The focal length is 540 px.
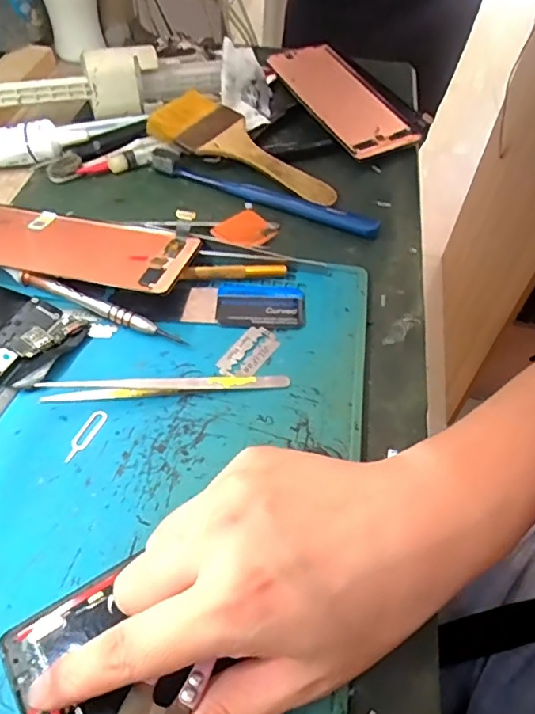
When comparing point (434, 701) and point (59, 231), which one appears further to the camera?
point (59, 231)

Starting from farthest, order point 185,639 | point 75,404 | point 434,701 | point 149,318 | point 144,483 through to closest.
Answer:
point 149,318 → point 75,404 → point 144,483 → point 434,701 → point 185,639

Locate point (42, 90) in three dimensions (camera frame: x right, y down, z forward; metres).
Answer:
(-0.183, -0.216, 0.444)

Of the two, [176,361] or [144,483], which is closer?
[144,483]

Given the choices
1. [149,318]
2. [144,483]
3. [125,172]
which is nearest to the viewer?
[144,483]

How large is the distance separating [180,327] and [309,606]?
0.20 metres

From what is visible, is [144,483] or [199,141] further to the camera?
[199,141]

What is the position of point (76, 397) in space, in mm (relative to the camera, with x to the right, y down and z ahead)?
(-105, 22, 293)

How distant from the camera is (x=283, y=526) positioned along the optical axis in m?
0.18

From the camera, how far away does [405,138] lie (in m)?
0.45

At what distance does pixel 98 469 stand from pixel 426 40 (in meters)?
1.00

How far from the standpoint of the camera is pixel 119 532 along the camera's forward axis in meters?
0.25

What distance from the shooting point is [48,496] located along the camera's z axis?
25.7 cm

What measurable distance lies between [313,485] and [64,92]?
0.41 meters

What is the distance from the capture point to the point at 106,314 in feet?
1.06

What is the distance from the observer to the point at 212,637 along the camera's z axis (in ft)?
0.55

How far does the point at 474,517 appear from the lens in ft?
0.65

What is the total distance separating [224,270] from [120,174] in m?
0.15

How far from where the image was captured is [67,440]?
0.28 metres

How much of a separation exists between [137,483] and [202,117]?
0.31 meters

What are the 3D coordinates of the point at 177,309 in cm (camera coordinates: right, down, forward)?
(-5.7, -3.0, 34.0)

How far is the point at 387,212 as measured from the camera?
0.41m

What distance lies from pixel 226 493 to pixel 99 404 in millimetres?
128
